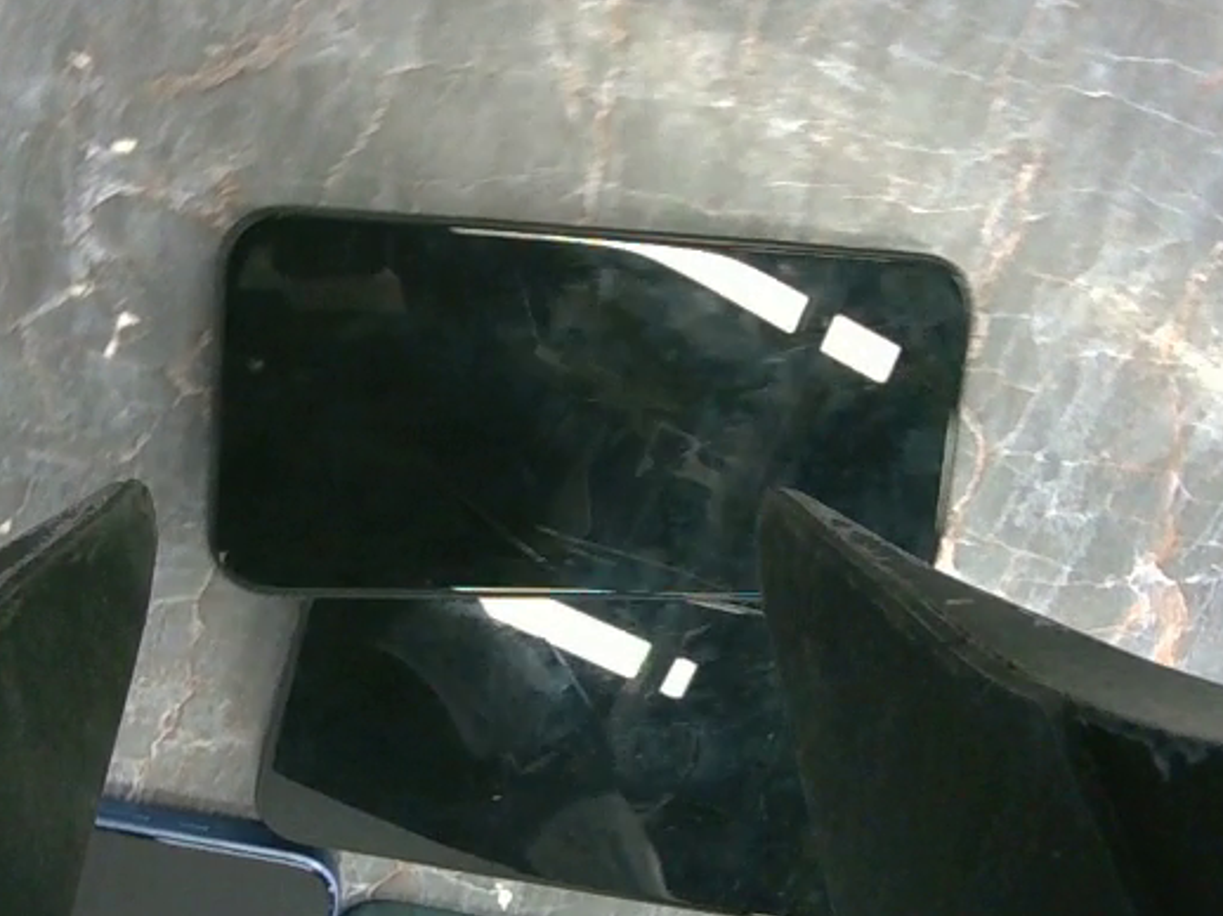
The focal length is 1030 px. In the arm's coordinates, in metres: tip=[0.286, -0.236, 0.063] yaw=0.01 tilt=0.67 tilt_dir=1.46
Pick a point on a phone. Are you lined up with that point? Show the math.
Phone: pixel (527, 400)
Spot straight below the gripper: (439, 439)
Gap right in the image ≈ 0.016 m
Gap up in the image ≈ 0.007 m
Image right, in the arm's axes = (cos(yaw), sin(yaw)) = (cos(0.01), sin(0.01)) = (1.000, 0.010)
Image up, in the arm's axes = (-sin(yaw), cos(yaw)) = (-0.010, 1.000)
Move = gap right * image right + gap up * image up = 0.016 * (1.000, 0.010) + 0.007 * (-0.010, 1.000) = (0.016, 0.007) m
New position = tip + move = (0.286, -0.236) + (0.016, 0.007) = (0.302, -0.229) m
Distance to move = sqrt(0.016^2 + 0.007^2) = 0.017 m
Lined up (within 0.02 m)? 0.017 < 0.02, so yes
